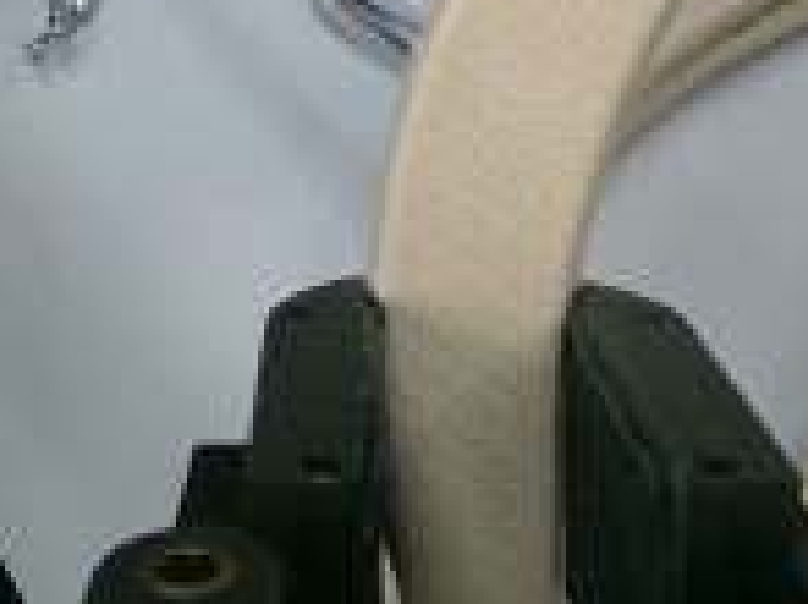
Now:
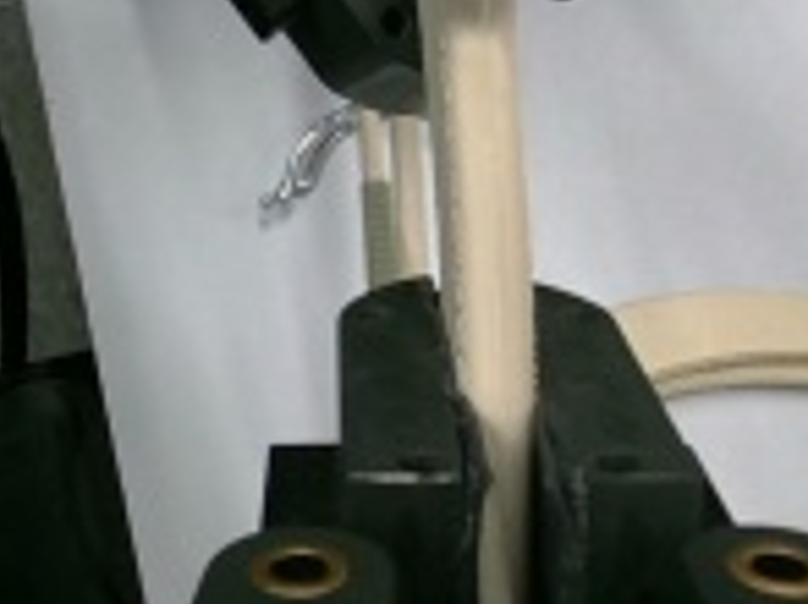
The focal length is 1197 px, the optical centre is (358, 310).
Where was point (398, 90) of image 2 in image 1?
moved
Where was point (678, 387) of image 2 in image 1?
[694, 77]
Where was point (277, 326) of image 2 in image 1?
[101, 216]
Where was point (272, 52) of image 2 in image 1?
out of view
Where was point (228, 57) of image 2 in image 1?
out of view
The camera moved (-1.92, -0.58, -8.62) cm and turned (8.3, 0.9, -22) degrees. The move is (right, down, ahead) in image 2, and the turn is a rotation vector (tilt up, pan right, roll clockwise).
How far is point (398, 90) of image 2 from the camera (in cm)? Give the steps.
Match in image 1: it moved, so can't triangulate
Depth: about 13.8 cm
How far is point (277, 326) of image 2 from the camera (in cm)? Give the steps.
Match in image 1: (101, 216)
Lens distortion: small
Without the rotation = (101, 216) rotated by (-8.3, -0.9, 22) degrees = (104, 293)
Parallax in x = 104 - 277 = -173 px
Pixels from centre = 104 - 358 = -254 px
Depth = (focal length * move right - pixels from centre * move ahead) / parallax = (1197 * (-1.92) - (-254) * (-8.62)) / (-173) = (-2298.24 - 2189.48) / (-173) = -4487.72 / (-173) = 25.9 cm
